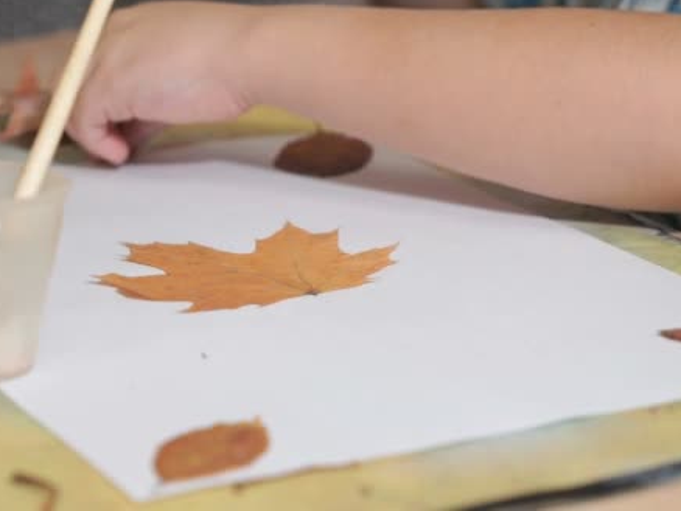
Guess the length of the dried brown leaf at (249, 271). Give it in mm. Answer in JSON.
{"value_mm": 115}

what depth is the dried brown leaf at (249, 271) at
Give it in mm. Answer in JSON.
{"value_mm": 808}

